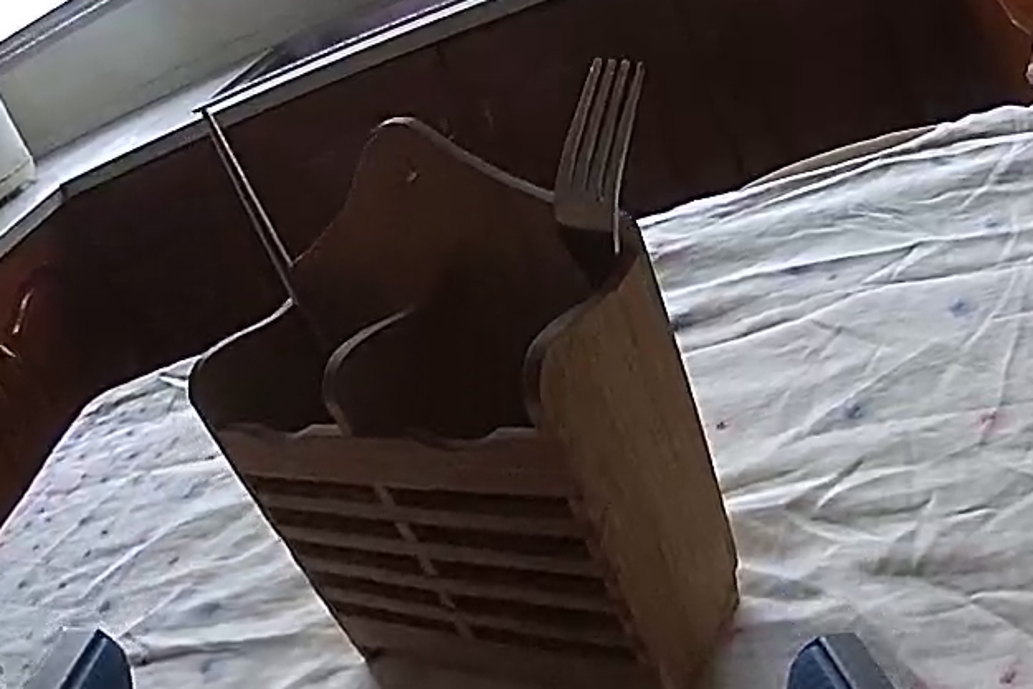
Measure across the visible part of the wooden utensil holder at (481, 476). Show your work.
True span ≈ 19.1 cm
Opposite edges: (393, 118), (504, 677)
Span in pixels = √((504 - 393)² + (677 - 118)²) = 570 px
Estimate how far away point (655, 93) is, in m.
1.398
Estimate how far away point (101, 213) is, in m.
1.660
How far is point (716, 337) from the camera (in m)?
0.487
